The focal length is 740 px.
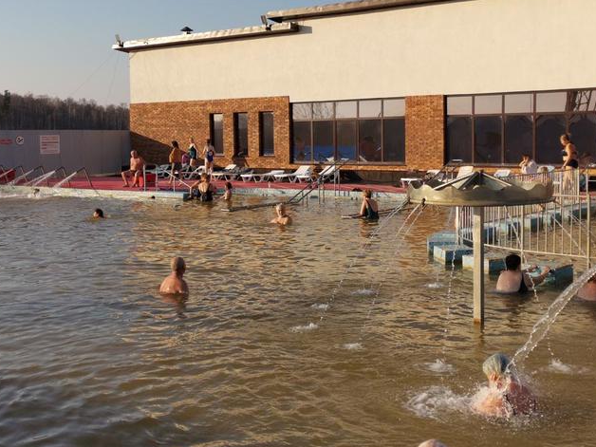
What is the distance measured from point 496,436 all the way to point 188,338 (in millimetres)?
4206

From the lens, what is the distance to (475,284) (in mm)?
9319

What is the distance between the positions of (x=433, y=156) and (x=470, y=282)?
16.9 meters

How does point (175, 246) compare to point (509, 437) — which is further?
point (175, 246)

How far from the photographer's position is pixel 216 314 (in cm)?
1041

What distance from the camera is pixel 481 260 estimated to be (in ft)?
29.9

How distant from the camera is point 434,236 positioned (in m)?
15.4

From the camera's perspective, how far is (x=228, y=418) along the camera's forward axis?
6763 mm

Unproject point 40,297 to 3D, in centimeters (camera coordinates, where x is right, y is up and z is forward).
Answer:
(-407, -116, 1162)

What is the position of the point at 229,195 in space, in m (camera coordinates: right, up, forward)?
(-2.41, 1.01, 25.67)

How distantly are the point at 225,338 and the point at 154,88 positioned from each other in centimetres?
2994

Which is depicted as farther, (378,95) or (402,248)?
(378,95)

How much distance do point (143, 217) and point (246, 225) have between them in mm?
4079

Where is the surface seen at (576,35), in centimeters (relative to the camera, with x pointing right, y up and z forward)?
(940, 635, 2475)

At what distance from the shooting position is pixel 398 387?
7.49 metres

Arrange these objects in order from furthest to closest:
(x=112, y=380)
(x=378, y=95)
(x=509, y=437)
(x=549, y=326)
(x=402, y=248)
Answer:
(x=378, y=95), (x=402, y=248), (x=549, y=326), (x=112, y=380), (x=509, y=437)

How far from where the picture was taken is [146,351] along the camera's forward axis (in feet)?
28.5

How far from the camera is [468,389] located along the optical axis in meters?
7.43

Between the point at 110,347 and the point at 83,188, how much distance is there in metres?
23.0

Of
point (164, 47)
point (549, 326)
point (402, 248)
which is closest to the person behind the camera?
point (549, 326)

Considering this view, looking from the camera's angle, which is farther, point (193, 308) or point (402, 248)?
point (402, 248)

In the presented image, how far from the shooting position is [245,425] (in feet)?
21.7

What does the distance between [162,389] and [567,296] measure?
4.51m
